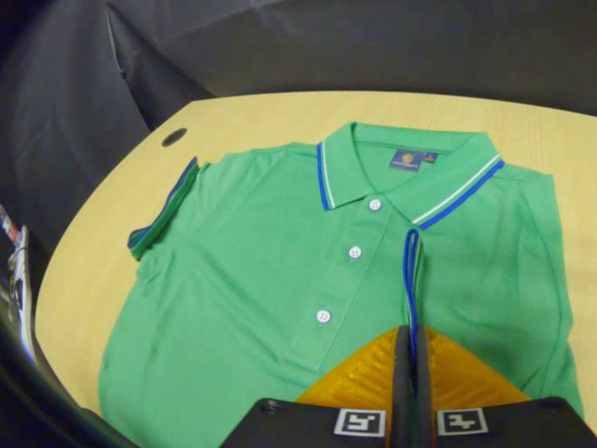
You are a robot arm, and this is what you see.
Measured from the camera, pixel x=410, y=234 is 191 millimeters away.
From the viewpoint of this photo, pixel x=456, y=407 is 66 millimeters away.
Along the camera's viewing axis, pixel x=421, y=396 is 76 millimeters out.
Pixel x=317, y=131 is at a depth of 337 millimeters.
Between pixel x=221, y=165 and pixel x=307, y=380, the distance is 285 millimeters.
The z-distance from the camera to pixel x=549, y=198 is 166 millimeters.
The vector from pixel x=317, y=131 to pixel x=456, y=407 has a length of 332 millimeters.
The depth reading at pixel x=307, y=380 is 150 millimeters.
